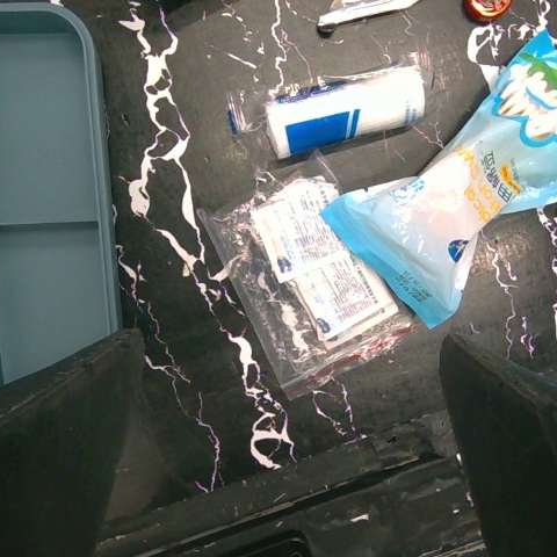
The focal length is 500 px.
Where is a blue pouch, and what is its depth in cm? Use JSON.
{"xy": [526, 156], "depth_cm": 27.7}
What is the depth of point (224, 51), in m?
0.28
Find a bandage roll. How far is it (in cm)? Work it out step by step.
Pixel: (352, 109)
Edges: (267, 132), (425, 89)
Apparent size = sqrt((425 - 267)**2 + (132 - 89)**2) = 164 px
Physical size ~ 8.6 cm
Distance from the camera = focal length * physical size / apparent size = 500 * 8.6 / 164 = 26.2 cm
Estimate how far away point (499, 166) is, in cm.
27.8
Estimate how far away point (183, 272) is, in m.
0.30
